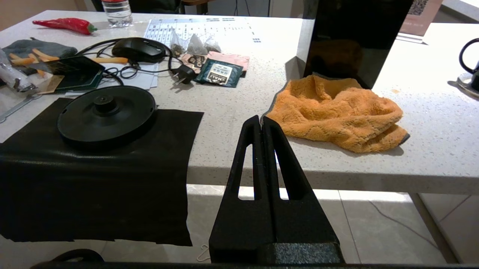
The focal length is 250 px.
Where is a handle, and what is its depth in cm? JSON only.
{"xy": [466, 68], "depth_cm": 46.6}
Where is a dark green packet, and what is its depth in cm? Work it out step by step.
Position in the image: (220, 73)
Endpoints: (201, 70), (239, 78)
Size in the image = √((239 - 201)² + (78 - 70)²) = 39 px
Physical size ≈ 7.4 cm
Distance = focal length × physical size / size in the image = 250 × 7.4 / 39 = 47.4 cm
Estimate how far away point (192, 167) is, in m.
0.314
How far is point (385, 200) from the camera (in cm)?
127.1
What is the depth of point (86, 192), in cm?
32.4
